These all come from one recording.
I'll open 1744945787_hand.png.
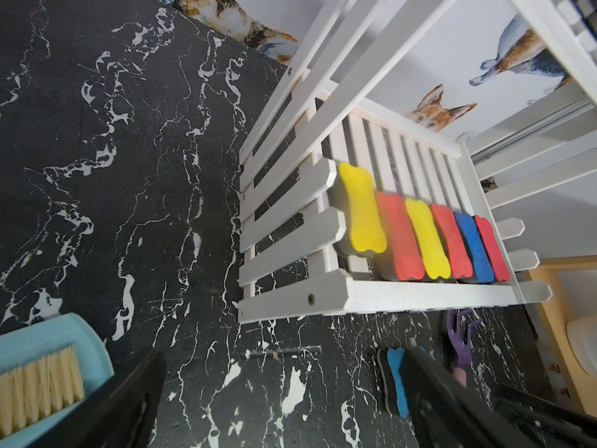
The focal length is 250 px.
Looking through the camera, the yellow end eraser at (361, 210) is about 193 mm away.
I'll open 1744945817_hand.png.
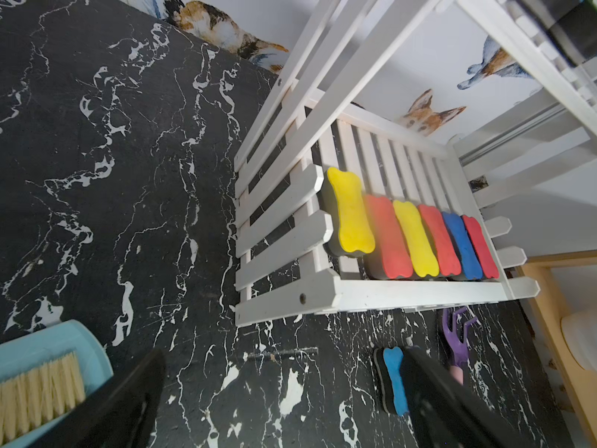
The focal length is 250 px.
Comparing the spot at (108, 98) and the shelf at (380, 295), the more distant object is the spot at (108, 98).
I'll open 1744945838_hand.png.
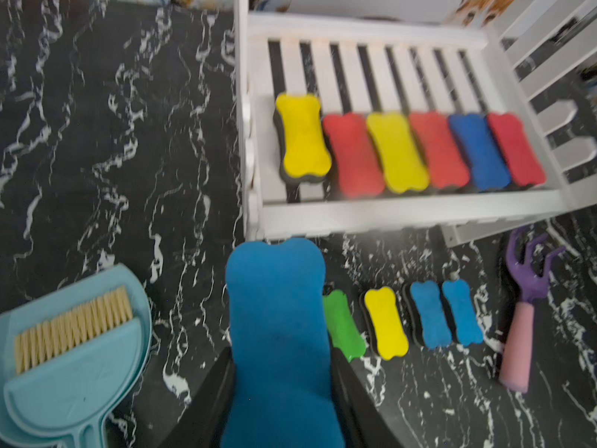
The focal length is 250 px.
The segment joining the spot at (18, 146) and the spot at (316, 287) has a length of 423 mm.
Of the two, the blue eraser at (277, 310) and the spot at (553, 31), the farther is the spot at (553, 31).
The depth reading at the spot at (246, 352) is 86 mm.
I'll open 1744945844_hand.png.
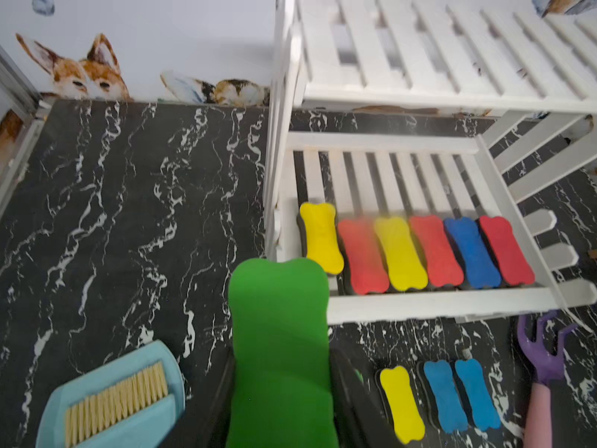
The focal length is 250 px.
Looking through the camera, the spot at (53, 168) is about 391 mm away.
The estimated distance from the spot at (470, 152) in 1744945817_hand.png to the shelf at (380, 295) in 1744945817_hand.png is 289 mm.
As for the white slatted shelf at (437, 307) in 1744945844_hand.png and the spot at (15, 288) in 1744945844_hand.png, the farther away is the spot at (15, 288) in 1744945844_hand.png.
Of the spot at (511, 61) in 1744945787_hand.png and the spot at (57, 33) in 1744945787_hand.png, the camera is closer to the spot at (57, 33) in 1744945787_hand.png.
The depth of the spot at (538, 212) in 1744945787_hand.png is 672 mm.
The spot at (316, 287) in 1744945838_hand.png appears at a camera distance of 93 mm.
